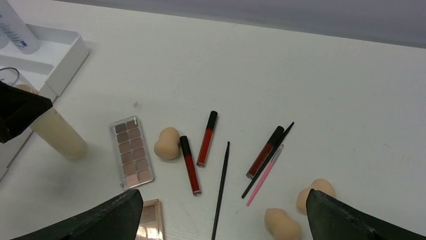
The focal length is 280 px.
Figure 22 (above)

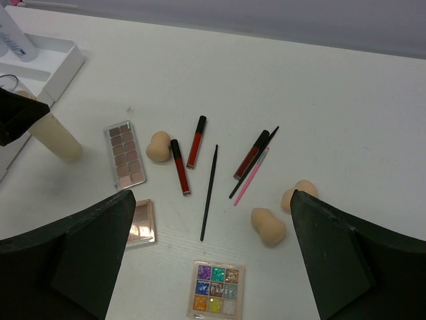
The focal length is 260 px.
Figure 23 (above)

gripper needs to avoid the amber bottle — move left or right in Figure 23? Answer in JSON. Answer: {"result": "right"}
